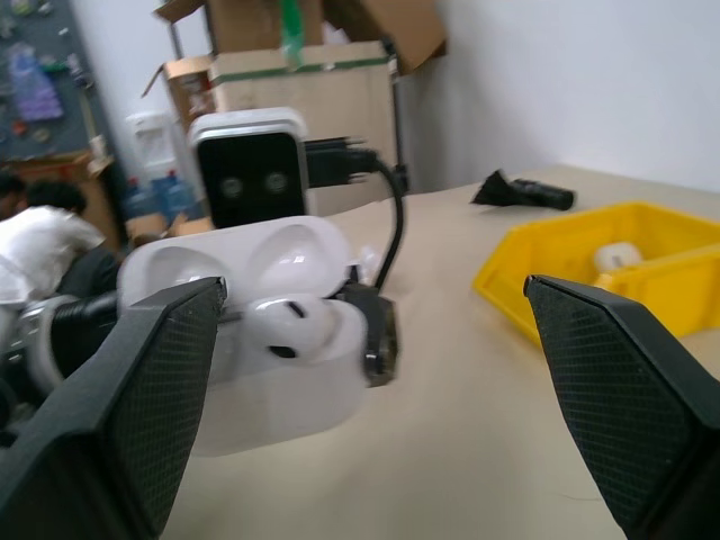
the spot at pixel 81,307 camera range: 24.4 cm
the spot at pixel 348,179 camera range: 20.6 cm
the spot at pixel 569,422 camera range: 8.4 cm
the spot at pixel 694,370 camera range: 6.2 cm
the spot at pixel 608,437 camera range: 7.2 cm
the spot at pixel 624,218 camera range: 44.5 cm
